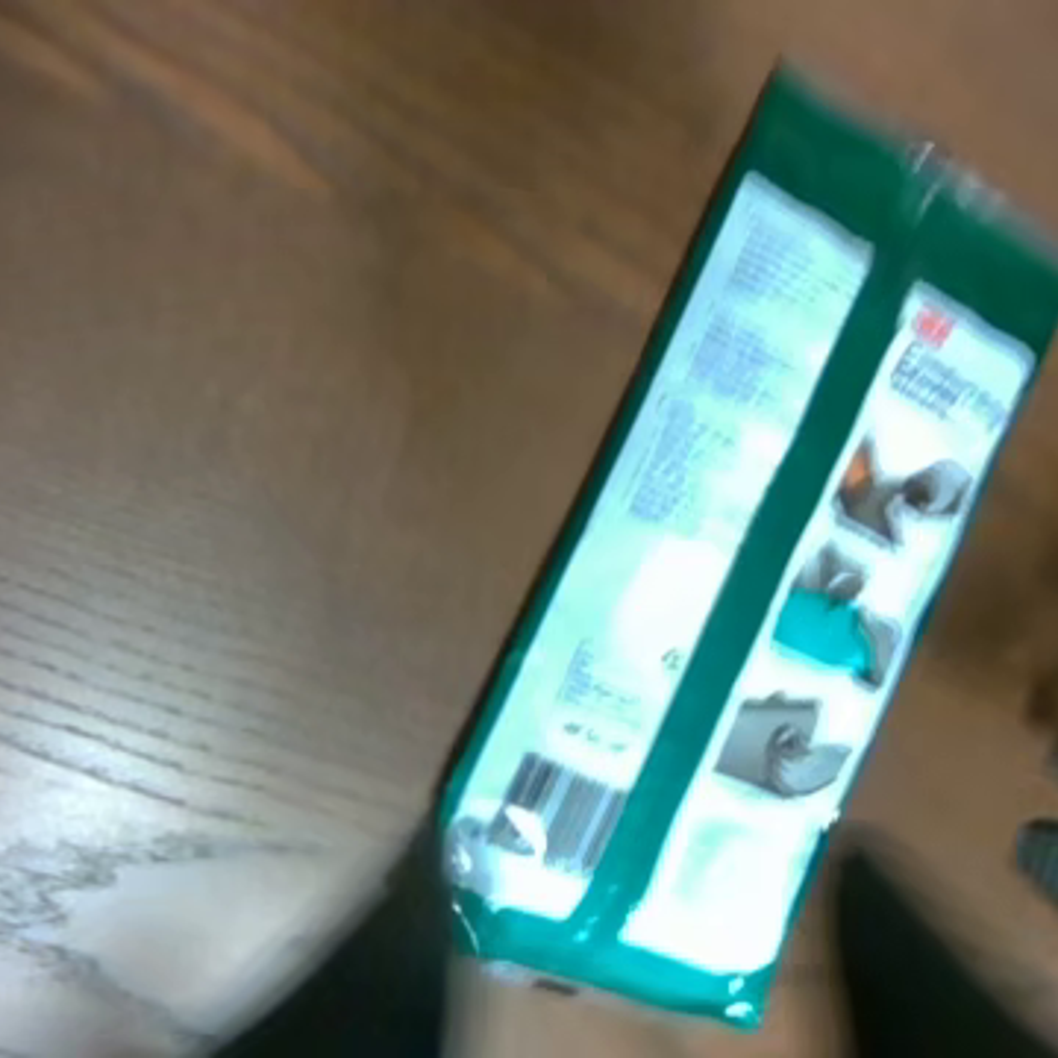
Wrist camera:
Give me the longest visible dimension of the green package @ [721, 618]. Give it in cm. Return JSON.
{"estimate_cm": 30.9}
